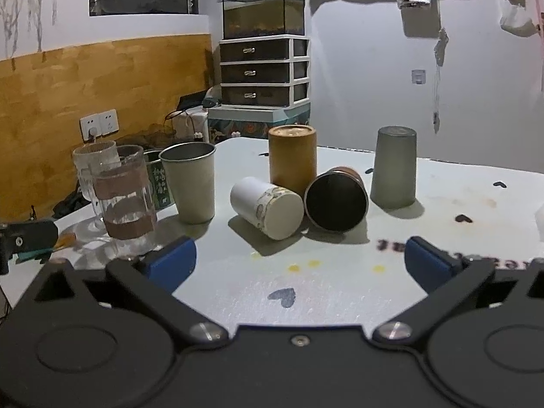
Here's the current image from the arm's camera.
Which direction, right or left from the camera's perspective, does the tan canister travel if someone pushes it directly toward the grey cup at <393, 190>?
right
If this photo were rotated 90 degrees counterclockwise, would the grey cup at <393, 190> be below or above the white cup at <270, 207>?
above
